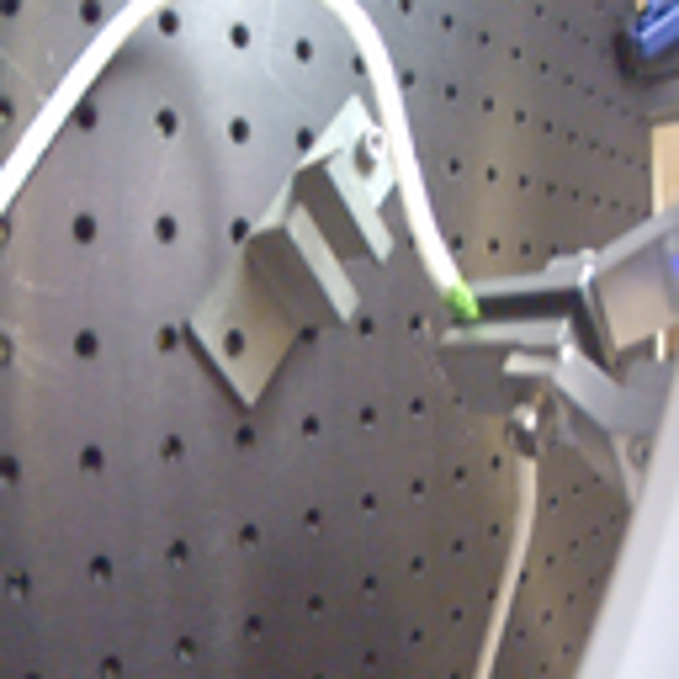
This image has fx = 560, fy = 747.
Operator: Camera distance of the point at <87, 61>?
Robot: 5.2 in
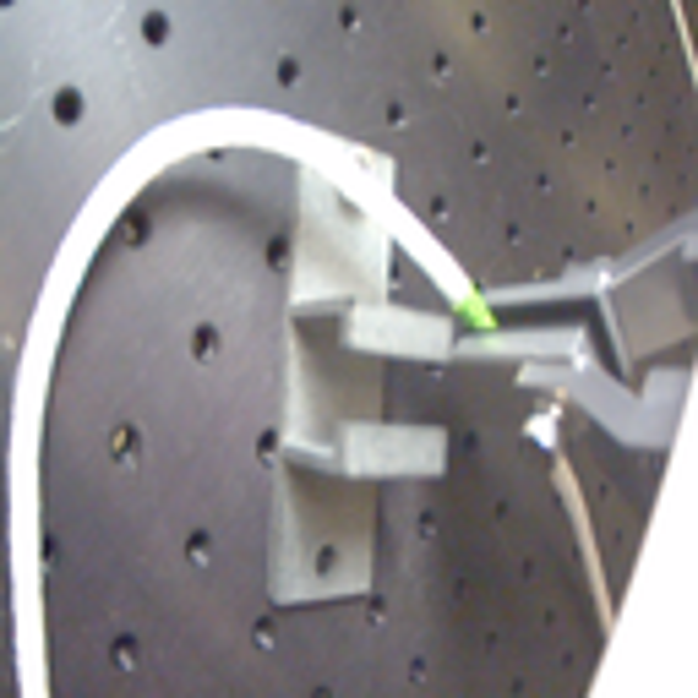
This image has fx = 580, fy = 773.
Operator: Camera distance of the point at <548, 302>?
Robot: 4.7 in
